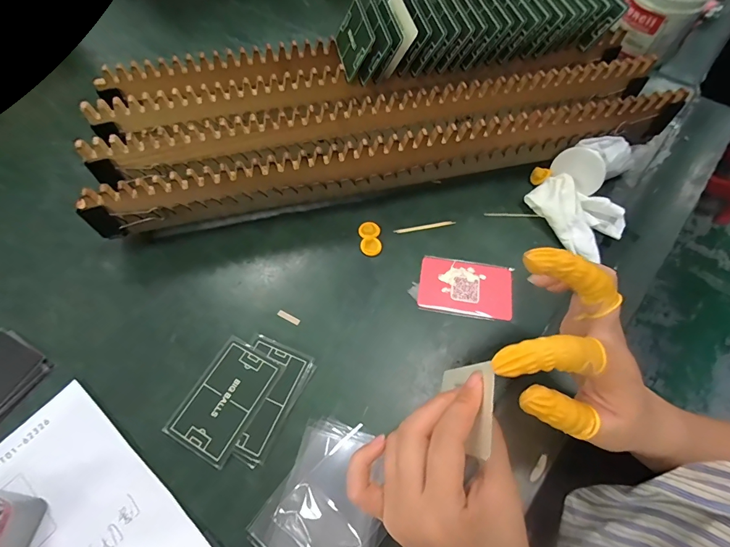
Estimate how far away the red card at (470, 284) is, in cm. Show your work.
Edges: (419, 282), (512, 295)
Actual span ≈ 9.0 cm
Span in pixels = √((512 - 419)² + (295 - 282)²) = 94 px
Focal length ≈ 370 px
Distance = focal length · actual span / span in pixels = 370 · 9.0 / 94 = 35.4 cm
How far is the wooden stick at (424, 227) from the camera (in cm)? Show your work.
Edges: (394, 232), (455, 222)
Actual span ≈ 6.4 cm
Span in pixels = √((455 - 394)² + (232 - 222)²) = 62 px
Distance = focal length · actual span / span in pixels = 370 · 6.4 / 62 = 38.2 cm
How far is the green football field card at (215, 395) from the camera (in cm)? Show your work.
Edges: (257, 352), (190, 450)
Actual span ≈ 9.7 cm
Span in pixels = √((257 - 190)² + (450 - 352)²) = 119 px
Distance = focal length · actual span / span in pixels = 370 · 9.7 / 119 = 30.2 cm
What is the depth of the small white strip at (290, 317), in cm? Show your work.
Edges: (277, 311), (299, 323)
Actual span ≈ 2.3 cm
Span in pixels = √((299 - 277)² + (323 - 311)²) = 25 px
Distance = focal length · actual span / span in pixels = 370 · 2.3 / 25 = 34.0 cm
